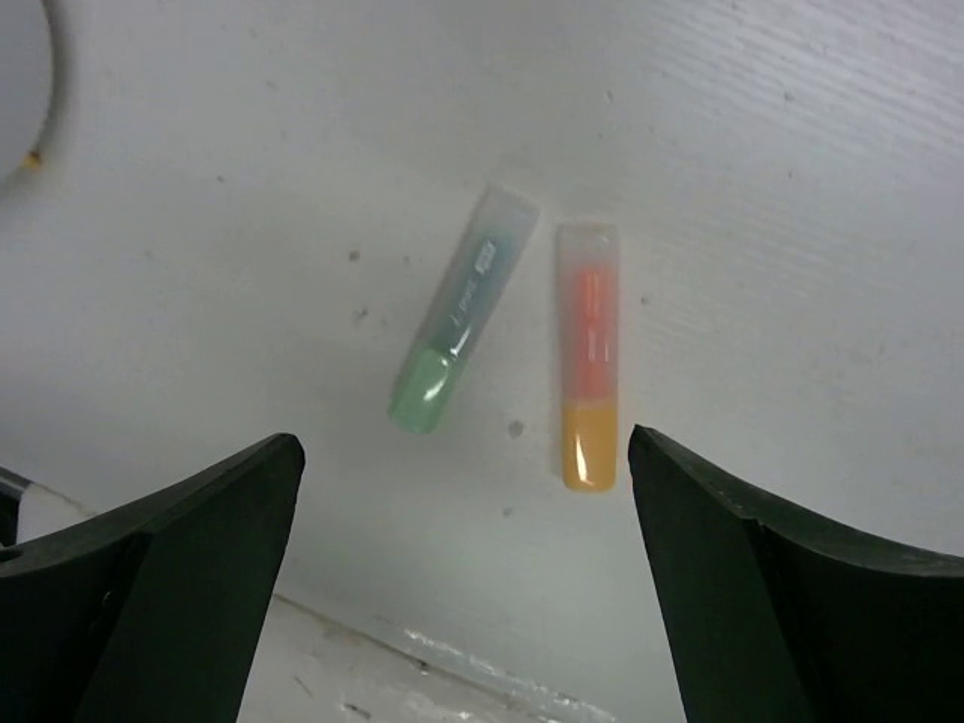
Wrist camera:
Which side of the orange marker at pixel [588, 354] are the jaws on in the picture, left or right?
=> left
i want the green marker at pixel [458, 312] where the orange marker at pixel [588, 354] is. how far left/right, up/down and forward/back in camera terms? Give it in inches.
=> right 2.2, down 0.7, forward 0.0
